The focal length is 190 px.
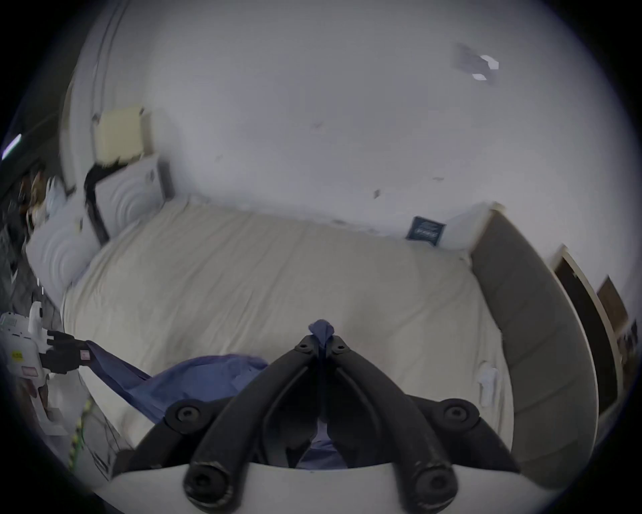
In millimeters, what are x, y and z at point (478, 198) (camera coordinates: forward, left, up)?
(718, -805, 301)

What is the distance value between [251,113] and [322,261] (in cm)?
84.3

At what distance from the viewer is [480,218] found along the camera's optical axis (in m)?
0.710

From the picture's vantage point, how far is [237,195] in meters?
1.069

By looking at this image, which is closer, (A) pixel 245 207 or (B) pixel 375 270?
(B) pixel 375 270

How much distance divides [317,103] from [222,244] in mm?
783

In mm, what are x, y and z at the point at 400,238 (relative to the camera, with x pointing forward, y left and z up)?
(950, -420, 100)

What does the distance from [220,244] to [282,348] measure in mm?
579

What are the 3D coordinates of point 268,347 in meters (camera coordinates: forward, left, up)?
(0.455, 0.138, -0.238)

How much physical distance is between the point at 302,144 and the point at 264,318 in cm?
78.8

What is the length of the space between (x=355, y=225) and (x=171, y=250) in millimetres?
963

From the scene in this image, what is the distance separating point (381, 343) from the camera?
47.4 centimetres

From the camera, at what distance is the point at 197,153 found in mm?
951

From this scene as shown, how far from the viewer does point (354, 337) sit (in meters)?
0.492

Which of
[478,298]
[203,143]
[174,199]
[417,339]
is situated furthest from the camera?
[174,199]

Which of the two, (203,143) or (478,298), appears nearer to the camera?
(478,298)

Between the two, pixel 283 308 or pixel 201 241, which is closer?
pixel 283 308

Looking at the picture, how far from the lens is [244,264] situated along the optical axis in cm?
70.2

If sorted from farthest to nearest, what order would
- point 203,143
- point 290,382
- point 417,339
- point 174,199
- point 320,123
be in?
point 174,199
point 203,143
point 320,123
point 417,339
point 290,382

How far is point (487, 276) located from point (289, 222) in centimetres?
97.5

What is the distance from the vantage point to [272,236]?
87.2 cm

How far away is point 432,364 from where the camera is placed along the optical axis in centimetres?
41.0

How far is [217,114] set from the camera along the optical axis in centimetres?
77.7
